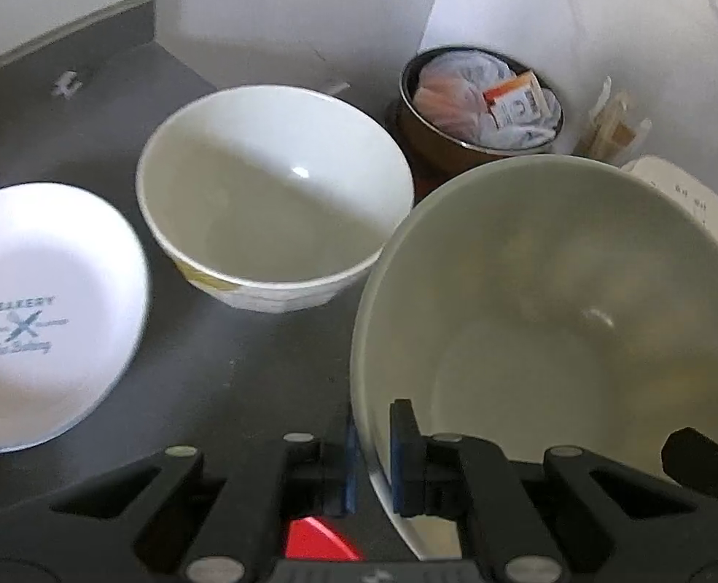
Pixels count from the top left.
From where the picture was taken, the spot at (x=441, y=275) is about 17.5 cm away.
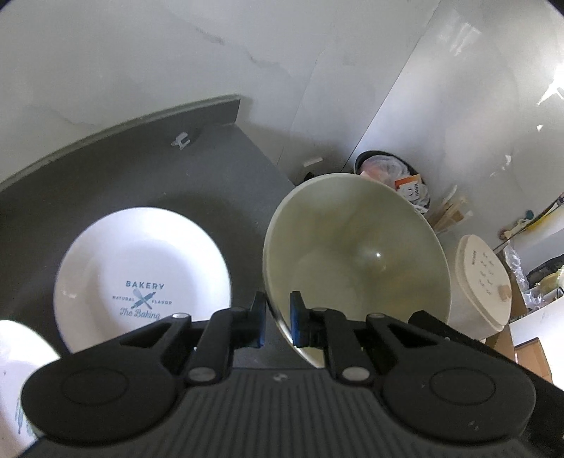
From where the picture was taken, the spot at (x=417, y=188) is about 59.8 cm away.
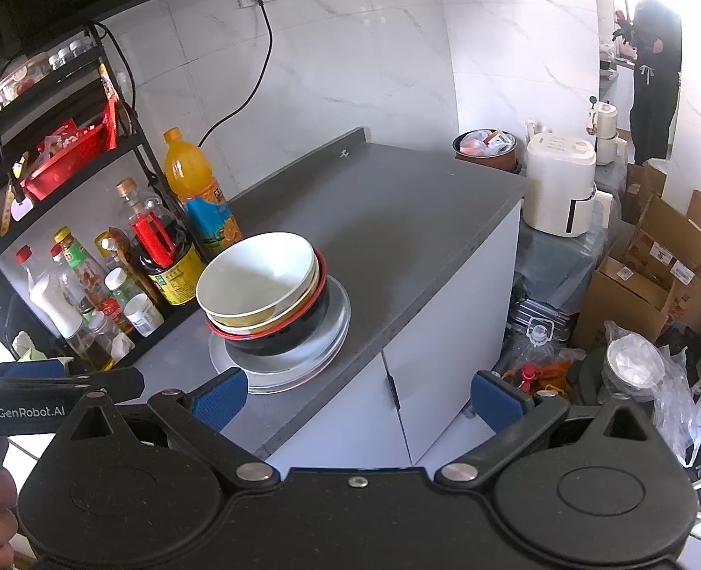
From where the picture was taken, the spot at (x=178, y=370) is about 48.1 cm away.
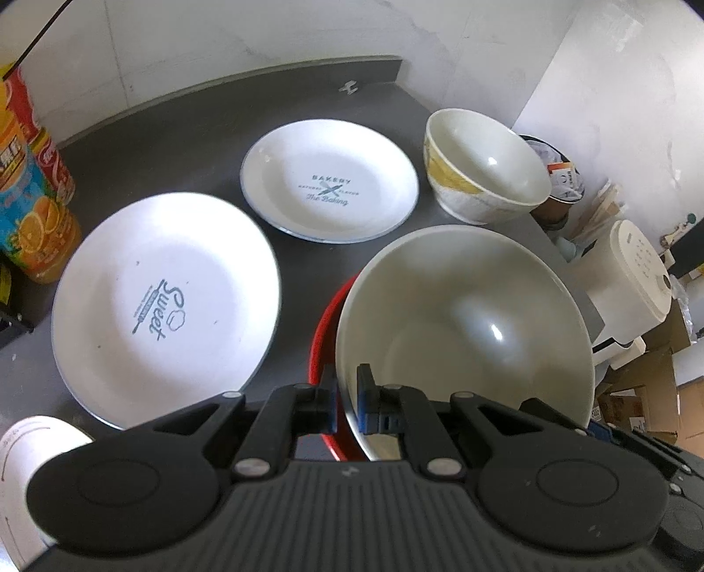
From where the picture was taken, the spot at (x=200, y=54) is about 28.1 cm away.
